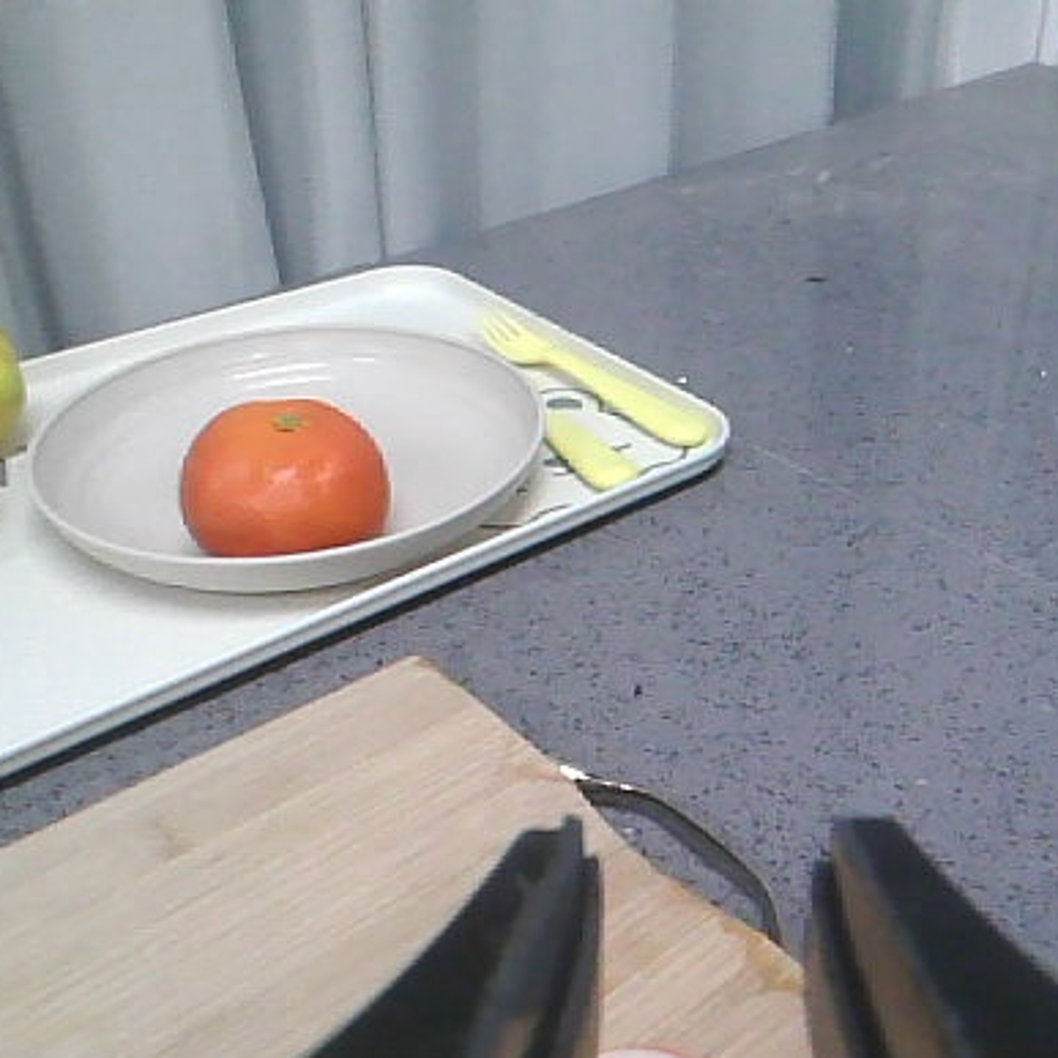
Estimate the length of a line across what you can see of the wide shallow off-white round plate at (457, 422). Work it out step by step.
Real span ≈ 19.2 cm
Opposite edges: (34, 485), (543, 434)
Span in the image = √((543 − 34)² + (485 − 434)²) = 512 px
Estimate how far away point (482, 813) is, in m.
0.38
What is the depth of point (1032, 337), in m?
0.69
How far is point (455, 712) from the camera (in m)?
0.42
